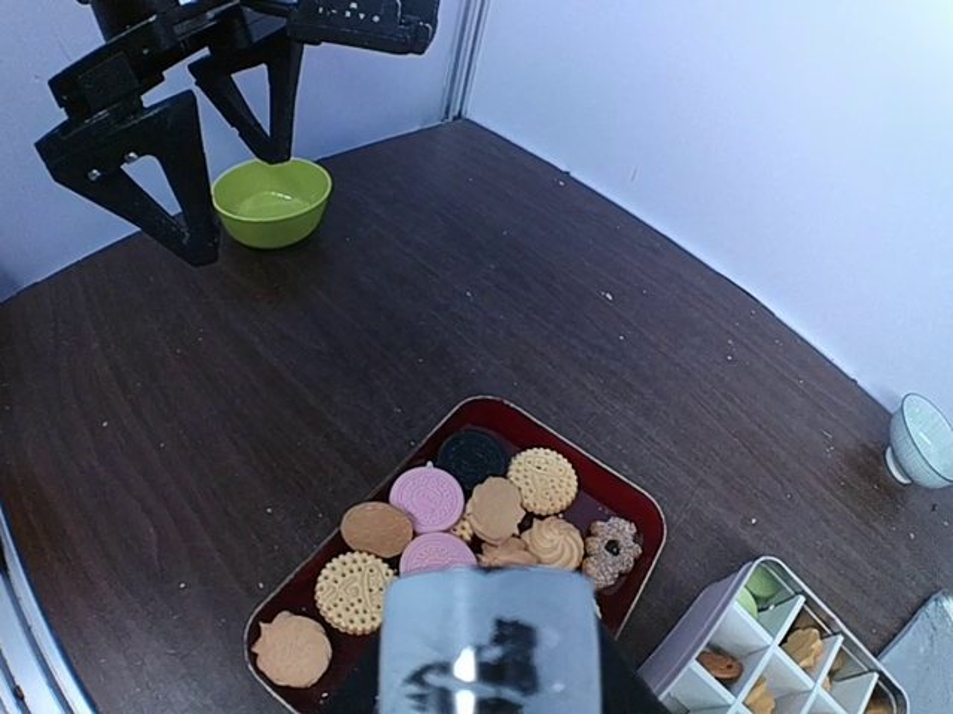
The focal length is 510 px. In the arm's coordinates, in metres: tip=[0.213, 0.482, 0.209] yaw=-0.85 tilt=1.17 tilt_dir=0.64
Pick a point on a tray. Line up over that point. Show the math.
Tray: at (492, 415)
Where the gripper would land: (426, 693)
Offset right in the picture ≈ 0.036 m
Offset up in the picture ≈ 0.185 m
Picture right, in the arm's axes = (cos(yaw), sin(yaw)) = (cos(-0.85), sin(-0.85)) = (0.660, -0.751)
Picture up, in the arm's axes = (-sin(yaw), cos(yaw)) = (0.751, 0.660)
Move = offset right × picture right + offset up × picture up = 0.036 × (0.660, -0.751) + 0.185 × (0.751, 0.660) = (0.163, 0.095) m
Target = tip + move = (0.213, 0.482) + (0.163, 0.095) = (0.376, 0.577) m
Distance to move = √(0.163² + 0.095²) = 0.189 m
Lined up before the move (within 0.02 m)? 0.189 ≥ 0.02, so no
